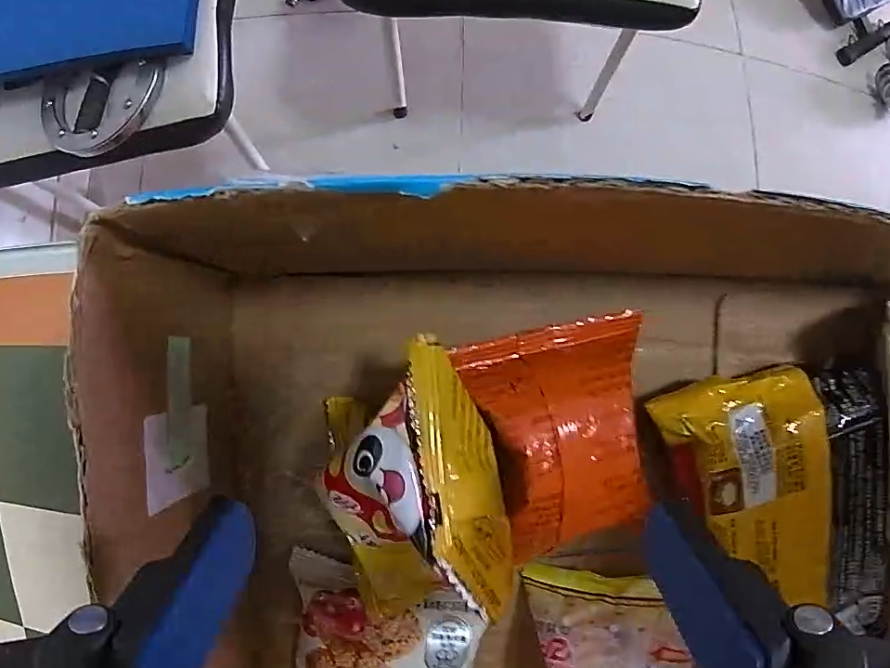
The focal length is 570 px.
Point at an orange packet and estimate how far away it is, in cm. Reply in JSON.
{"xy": [564, 429], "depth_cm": 18.5}
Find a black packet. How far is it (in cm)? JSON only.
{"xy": [857, 485], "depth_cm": 18.8}
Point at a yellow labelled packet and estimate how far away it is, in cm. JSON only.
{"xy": [759, 466], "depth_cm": 18.6}
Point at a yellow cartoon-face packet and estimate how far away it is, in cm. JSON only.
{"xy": [425, 485], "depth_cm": 14.8}
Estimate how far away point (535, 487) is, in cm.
17.8
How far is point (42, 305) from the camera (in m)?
0.22
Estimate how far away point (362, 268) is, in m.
0.20
